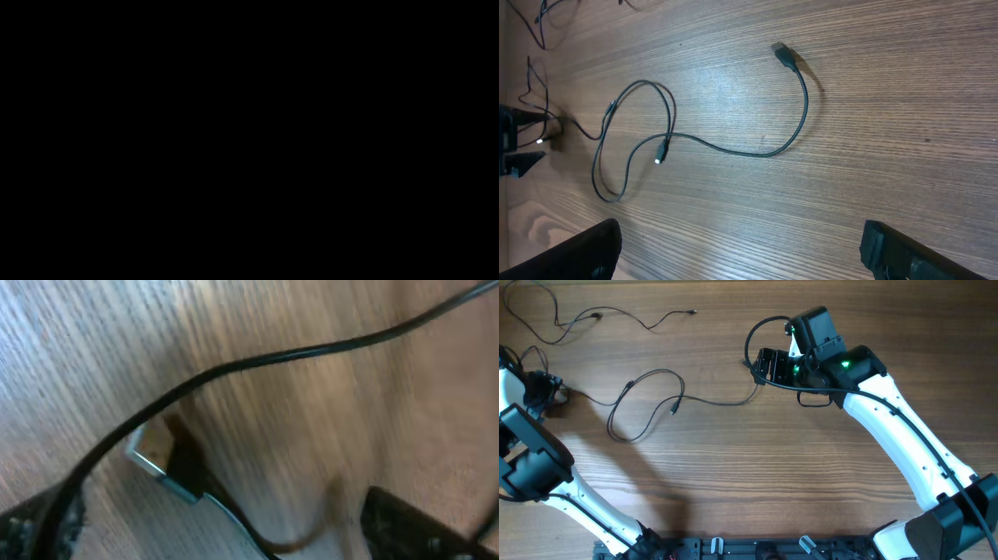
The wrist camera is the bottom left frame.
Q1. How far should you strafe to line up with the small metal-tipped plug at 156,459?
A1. left 20 millimeters

